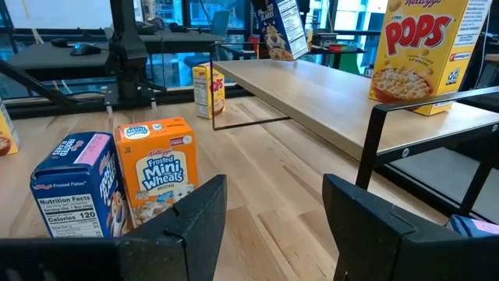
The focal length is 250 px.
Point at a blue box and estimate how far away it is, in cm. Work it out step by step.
Location: (76, 183)
Opposite edges: (35, 198), (121, 179)
Span in the image = √((121 - 35)² + (198 - 179)²) = 88 px
Physical span ≈ 7.4 cm
Depth = focal length × physical span / span in the image = 250 × 7.4 / 88 = 21.0 cm
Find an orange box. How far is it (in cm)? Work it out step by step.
Location: (154, 143)
Opposite edges: (124, 177), (195, 162)
Span in the image = √((195 - 124)² + (177 - 162)²) = 73 px
Physical span ≈ 7.3 cm
Depth = focal length × physical span / span in the image = 250 × 7.3 / 73 = 25.0 cm
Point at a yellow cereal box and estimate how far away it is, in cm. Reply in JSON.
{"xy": [432, 27], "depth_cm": 22.7}
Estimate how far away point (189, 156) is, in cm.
27.5
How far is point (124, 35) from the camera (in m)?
0.589
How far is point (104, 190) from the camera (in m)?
0.218
